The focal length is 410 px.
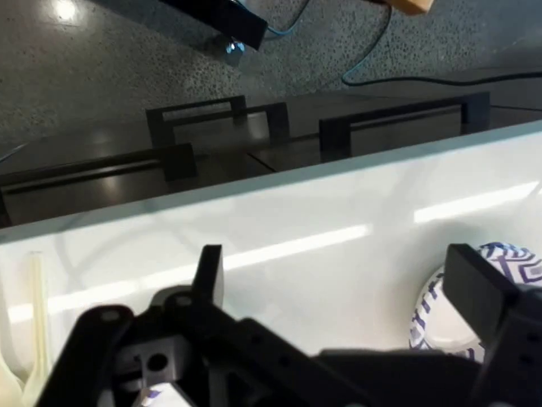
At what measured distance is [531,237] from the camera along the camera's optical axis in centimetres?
43.3

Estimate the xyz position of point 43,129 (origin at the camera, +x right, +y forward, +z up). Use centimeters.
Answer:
(-60.2, 107.8, 19.5)

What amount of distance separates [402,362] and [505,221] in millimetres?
381

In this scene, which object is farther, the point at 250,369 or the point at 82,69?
the point at 82,69

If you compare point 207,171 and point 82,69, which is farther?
point 82,69

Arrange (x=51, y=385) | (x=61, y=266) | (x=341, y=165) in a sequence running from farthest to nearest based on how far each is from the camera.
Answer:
1. (x=341, y=165)
2. (x=61, y=266)
3. (x=51, y=385)

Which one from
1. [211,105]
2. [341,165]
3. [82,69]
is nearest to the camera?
[341,165]

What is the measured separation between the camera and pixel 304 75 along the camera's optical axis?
123.8 centimetres

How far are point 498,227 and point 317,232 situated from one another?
7.62 inches

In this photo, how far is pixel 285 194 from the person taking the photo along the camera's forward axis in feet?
1.119

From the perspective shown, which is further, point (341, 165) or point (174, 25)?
point (174, 25)

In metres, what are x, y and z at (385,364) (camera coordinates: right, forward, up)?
(0.026, 0.093, -0.036)

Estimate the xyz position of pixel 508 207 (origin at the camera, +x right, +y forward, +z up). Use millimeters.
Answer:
(232, 413, -4)

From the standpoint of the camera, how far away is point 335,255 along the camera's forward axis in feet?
1.220

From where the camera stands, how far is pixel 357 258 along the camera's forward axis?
37.9 centimetres

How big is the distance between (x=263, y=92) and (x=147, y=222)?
3.176 ft

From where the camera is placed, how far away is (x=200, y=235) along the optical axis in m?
0.330

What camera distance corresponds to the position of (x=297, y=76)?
123.3 cm

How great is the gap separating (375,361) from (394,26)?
4.445 ft

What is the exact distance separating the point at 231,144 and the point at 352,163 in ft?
0.809

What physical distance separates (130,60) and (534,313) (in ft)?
3.760

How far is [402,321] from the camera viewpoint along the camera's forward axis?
41.7 cm

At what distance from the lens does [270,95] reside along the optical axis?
1.228m
